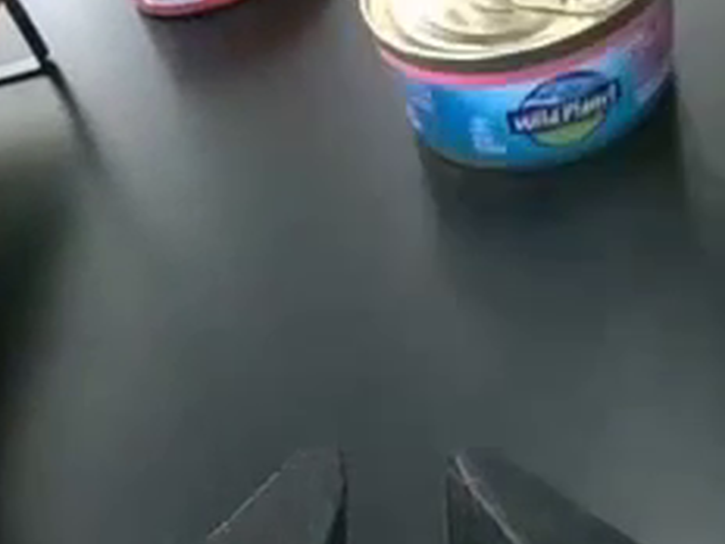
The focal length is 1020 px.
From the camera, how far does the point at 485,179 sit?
29.1 cm

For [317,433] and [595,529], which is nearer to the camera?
[595,529]

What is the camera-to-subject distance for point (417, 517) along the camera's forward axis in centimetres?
22.3

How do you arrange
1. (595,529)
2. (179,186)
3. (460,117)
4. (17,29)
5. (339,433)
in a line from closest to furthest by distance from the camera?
(595,529), (339,433), (460,117), (179,186), (17,29)

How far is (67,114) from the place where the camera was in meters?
0.38

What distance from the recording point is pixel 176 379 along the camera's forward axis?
0.27 metres

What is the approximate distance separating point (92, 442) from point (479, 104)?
0.14m

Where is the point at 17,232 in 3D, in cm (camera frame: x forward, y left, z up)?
(34.1, 11.8, 1.3)

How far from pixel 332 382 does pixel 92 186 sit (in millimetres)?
137

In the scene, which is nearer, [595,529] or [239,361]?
[595,529]

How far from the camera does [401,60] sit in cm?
27.6

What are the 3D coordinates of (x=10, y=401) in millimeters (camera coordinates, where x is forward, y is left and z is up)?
(284, 101, -37)

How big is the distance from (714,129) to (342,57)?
13.2 cm

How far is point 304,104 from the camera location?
342 millimetres

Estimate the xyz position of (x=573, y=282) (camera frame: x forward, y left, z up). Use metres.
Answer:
(0.256, -0.052, -0.003)

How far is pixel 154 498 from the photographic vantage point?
0.809ft

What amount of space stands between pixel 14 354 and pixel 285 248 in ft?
0.29

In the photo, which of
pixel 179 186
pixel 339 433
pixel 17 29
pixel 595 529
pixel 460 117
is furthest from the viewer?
pixel 17 29

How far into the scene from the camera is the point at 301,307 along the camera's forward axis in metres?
0.28

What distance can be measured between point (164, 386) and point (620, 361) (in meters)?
0.12

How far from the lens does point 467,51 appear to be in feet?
0.86

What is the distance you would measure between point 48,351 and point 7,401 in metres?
0.02
